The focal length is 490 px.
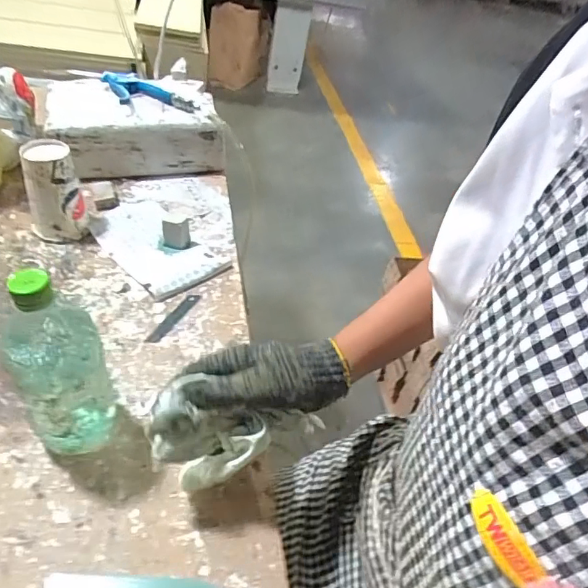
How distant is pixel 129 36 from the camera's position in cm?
173.5

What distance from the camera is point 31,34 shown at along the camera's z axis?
6.137 ft

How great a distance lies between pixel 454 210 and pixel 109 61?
168.3cm

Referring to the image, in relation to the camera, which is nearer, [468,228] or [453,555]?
[453,555]

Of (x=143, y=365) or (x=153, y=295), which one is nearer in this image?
(x=143, y=365)

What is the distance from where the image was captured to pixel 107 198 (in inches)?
32.35

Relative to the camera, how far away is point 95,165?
0.881 m

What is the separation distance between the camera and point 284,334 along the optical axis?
6.123 feet

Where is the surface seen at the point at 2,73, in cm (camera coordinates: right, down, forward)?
(-50.1, -37.9, 85.1)

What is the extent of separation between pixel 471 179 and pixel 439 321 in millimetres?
123

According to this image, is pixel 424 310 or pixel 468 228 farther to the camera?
pixel 424 310

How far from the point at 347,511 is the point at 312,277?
1.698 meters

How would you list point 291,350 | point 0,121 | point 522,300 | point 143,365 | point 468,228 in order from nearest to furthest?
point 522,300 < point 468,228 < point 291,350 < point 143,365 < point 0,121

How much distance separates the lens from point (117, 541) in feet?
1.474

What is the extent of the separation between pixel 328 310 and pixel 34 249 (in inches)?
51.60

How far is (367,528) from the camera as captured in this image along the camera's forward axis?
1.410 feet

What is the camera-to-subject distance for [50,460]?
0.497m

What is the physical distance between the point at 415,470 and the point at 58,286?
1.847 feet

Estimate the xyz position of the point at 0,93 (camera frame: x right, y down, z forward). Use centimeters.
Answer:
(-50.6, -34.6, 85.2)

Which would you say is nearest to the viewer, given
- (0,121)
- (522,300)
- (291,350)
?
(522,300)

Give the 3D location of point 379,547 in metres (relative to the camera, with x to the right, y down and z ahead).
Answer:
(0.070, 0.206, 0.403)

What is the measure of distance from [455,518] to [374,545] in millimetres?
189

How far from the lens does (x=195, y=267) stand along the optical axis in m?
0.708
